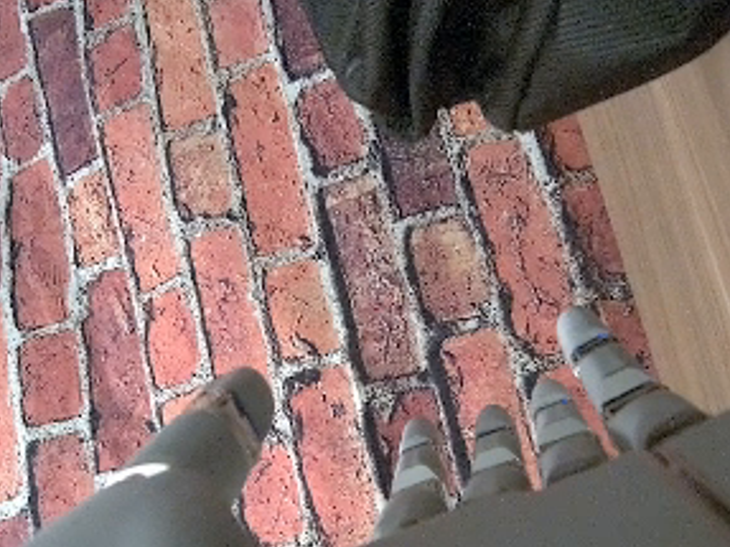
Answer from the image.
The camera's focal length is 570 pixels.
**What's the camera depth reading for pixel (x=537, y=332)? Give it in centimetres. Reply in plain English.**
Its depth is about 46.9 cm.

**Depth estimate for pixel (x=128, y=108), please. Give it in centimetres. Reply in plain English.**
63.8 cm or so.

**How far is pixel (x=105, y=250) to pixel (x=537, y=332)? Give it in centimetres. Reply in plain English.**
approx 43.9 cm

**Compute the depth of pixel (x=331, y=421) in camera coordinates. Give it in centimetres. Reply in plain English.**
I'd estimate 48.4 cm.

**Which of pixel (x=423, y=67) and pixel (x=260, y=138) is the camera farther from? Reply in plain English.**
Pixel (x=260, y=138), it's more distant.

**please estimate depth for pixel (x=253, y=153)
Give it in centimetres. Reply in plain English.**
I'd estimate 58.2 cm.

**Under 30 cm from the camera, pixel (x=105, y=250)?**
No

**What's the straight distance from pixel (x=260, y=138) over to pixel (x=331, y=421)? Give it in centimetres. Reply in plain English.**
I'd say 26.7 cm.

